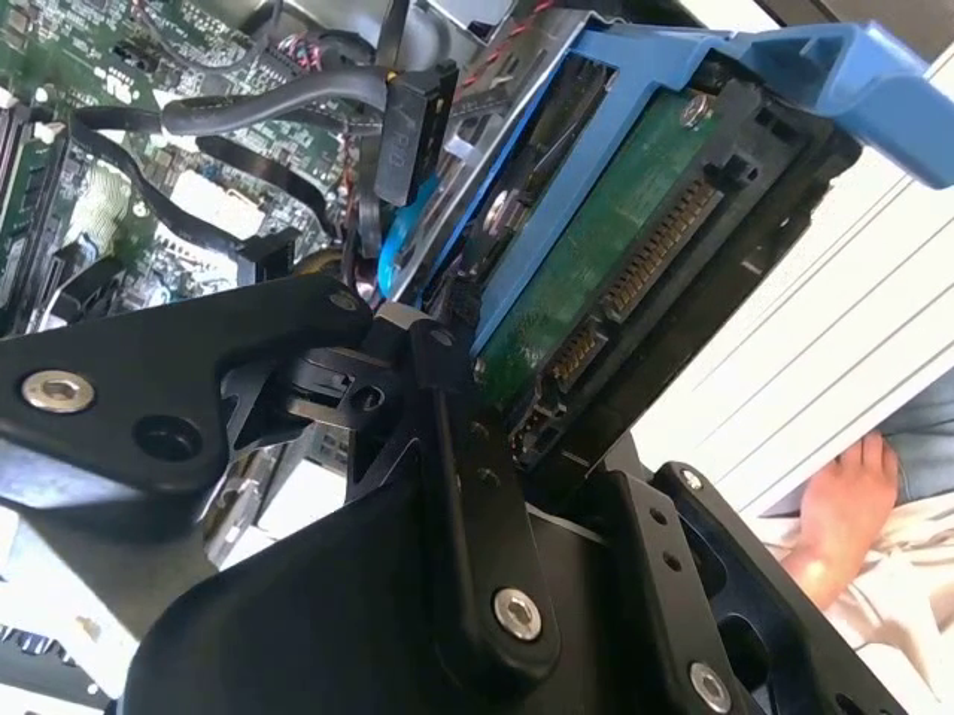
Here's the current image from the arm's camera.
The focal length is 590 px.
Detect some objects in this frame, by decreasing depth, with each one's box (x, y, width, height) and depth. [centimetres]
- green computer motherboard: [0, 0, 347, 310], 27.2 cm
- black cable: [304, 30, 72, 42], 26.7 cm
- black cable: [341, 228, 17, 61], 25.3 cm
- black cable: [197, 137, 138, 100], 18.8 cm
- black cable: [73, 106, 89, 28], 17.5 cm
- black cable: [69, 107, 172, 152], 13.7 cm
- black cable: [162, 67, 226, 69], 10.6 cm

